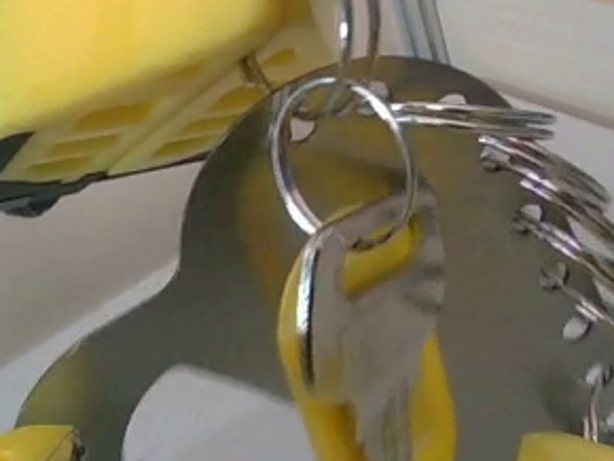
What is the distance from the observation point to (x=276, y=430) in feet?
1.90

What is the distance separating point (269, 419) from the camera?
1.929 ft

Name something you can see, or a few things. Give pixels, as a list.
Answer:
- hanging key [375,394]
- keyring [409,176]

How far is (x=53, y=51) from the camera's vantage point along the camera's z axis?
8.7cm

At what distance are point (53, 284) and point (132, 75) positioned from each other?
2.443ft

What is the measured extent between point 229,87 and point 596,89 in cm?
72.2

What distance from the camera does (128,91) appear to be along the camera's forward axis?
88mm

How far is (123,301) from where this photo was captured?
0.76 meters

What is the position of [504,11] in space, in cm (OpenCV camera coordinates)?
(19.2, -21.4, 79.9)

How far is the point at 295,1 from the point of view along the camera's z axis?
0.08m

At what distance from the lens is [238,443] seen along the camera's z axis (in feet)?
1.91

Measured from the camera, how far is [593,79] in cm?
75.2

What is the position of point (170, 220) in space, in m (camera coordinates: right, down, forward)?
(-0.138, -0.011, 0.838)
